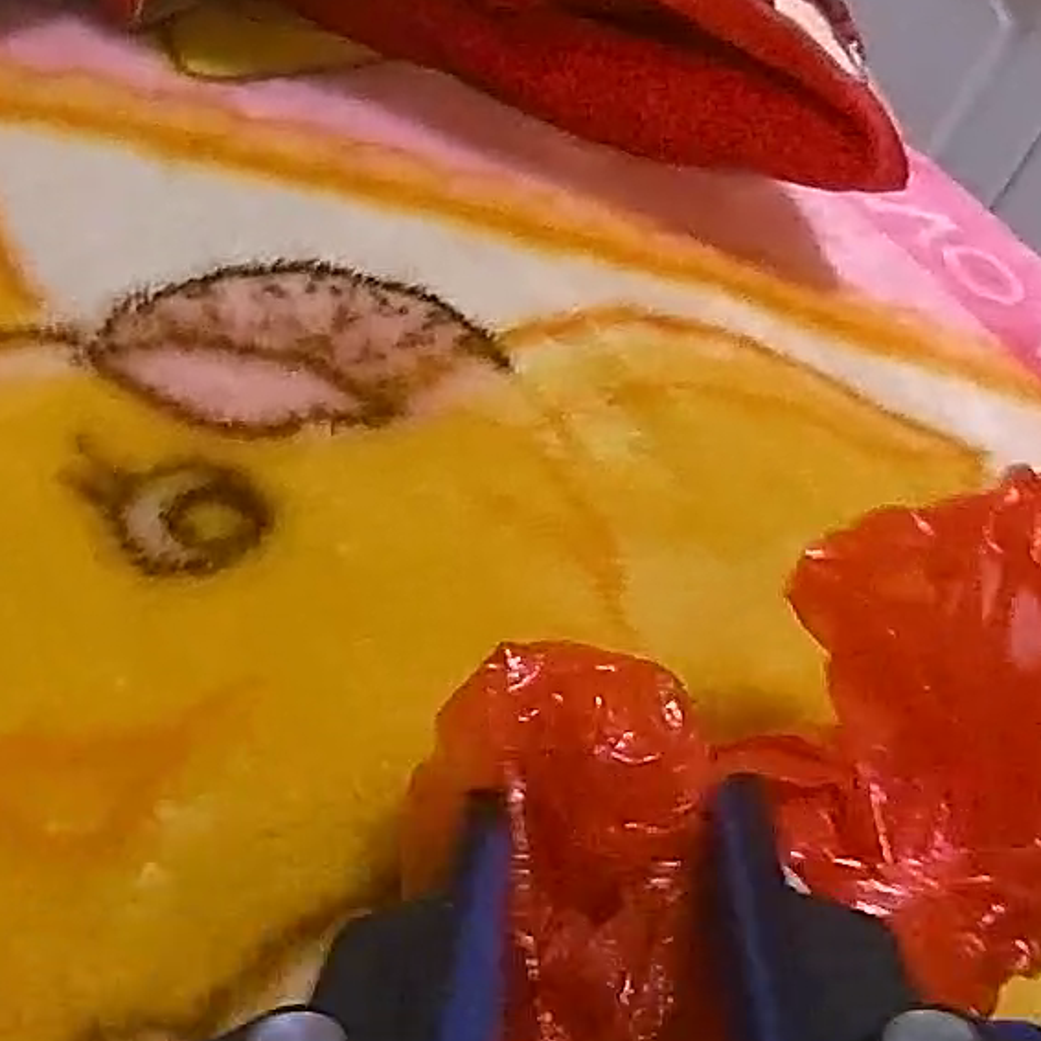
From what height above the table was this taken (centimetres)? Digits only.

12.8

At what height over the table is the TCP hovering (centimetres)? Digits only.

2.1

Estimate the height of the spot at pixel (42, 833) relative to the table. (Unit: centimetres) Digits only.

0.0

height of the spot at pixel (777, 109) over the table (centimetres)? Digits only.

4.1

